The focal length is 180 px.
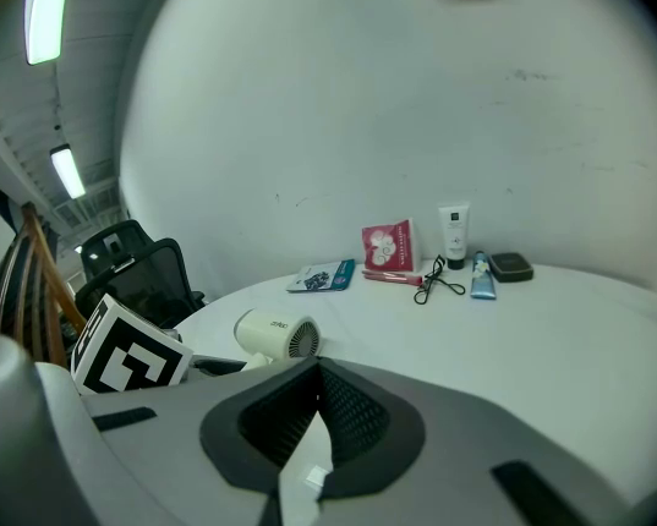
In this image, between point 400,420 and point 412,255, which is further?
point 412,255

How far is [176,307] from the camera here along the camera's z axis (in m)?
0.728

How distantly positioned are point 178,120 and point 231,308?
79.6 cm

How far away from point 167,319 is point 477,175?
1.170m

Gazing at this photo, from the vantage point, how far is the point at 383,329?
0.806ft

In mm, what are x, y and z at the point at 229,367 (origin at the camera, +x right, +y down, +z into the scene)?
(-117, 125, 184)

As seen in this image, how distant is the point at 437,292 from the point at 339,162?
30.6cm

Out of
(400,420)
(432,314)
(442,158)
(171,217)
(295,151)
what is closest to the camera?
(400,420)

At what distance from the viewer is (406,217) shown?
0.345 metres

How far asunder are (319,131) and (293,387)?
42.2 centimetres

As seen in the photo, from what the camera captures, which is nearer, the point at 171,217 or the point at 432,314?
the point at 432,314

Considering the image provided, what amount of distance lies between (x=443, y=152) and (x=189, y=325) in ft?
2.283

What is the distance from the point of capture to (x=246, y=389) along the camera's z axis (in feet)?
0.213

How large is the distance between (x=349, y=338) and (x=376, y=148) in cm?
33.0

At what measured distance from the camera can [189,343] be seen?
34.2 centimetres

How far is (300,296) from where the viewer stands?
0.390m

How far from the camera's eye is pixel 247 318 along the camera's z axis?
0.782 feet

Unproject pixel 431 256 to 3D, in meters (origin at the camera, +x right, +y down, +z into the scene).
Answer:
(0.209, -0.014, 0.352)

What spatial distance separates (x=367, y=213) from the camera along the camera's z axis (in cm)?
38.0

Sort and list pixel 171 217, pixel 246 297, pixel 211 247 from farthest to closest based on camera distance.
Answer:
1. pixel 171 217
2. pixel 211 247
3. pixel 246 297

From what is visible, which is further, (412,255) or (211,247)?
(211,247)

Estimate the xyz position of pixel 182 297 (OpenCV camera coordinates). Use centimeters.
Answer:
(-72.5, 17.1, 75.9)

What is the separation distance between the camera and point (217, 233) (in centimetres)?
70.0
